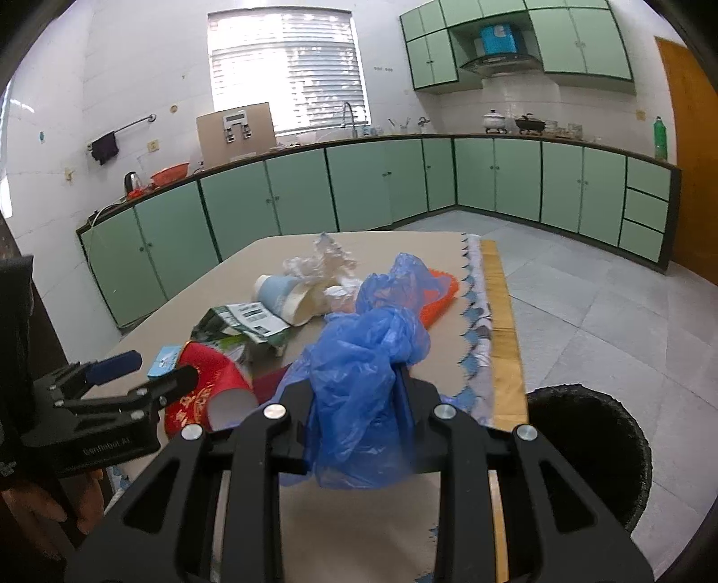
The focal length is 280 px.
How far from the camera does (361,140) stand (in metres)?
1.791

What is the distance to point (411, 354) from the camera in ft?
0.361

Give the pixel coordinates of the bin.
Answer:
[588,449]

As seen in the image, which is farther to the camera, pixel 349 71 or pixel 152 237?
pixel 349 71

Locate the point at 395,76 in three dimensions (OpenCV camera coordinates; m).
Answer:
(0.362, -2.279, 2.206)

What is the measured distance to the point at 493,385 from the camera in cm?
20.3

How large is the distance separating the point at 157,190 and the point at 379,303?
1708 mm

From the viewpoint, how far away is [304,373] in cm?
10.6

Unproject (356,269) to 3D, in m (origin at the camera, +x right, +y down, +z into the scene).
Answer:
(-0.007, -0.037, 0.427)

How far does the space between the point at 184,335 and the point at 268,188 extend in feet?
4.904

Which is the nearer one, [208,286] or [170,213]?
[208,286]

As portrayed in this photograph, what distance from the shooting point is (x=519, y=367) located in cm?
22.3

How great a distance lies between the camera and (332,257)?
0.965ft

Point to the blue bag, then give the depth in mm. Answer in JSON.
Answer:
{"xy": [364, 381], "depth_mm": 94}

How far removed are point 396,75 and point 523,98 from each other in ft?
4.353

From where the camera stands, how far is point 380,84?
2.175m

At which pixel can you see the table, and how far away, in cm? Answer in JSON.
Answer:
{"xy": [314, 516], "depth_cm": 12.8}

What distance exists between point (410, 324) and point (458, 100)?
130.69 inches

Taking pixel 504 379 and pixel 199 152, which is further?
pixel 199 152

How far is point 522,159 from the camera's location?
174.8 cm
